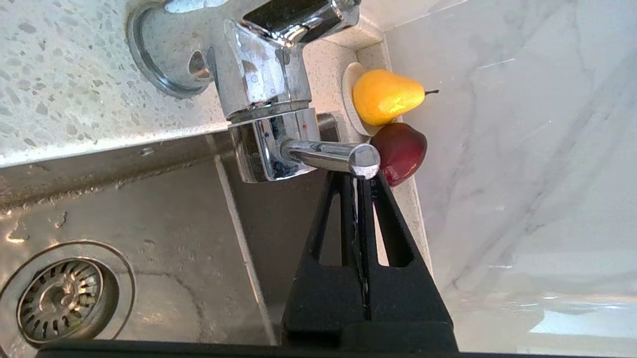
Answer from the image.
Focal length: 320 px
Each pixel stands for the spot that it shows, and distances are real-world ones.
Any idea how far the spot at pixel <617, 336> is from the spot at pixel <456, 44>? No need to be exact. Answer: I get 48 cm.
The spot at pixel <110, 83> — depth? No need to be exact. Answer: Its depth is about 16 cm.
Camera distance of the spot at pixel <30, 246>? No need to be exact. Answer: About 29 cm.
Compared to the spot at pixel <103, 239>, how much farther from the lens is the spot at pixel <456, 44>? No need to be exact. Answer: That's about 12 cm.
From the spot at pixel <30, 246>, how far is the spot at pixel <103, 239>? No need to be exact. Answer: They're about 6 cm apart.
Judge whether the spot at pixel <538, 153> lies more than 60 cm away from the camera. Answer: no
Do you think the spot at pixel <617, 336> or the spot at pixel <136, 93> is closer to the camera? Answer: Closer: the spot at pixel <136, 93>
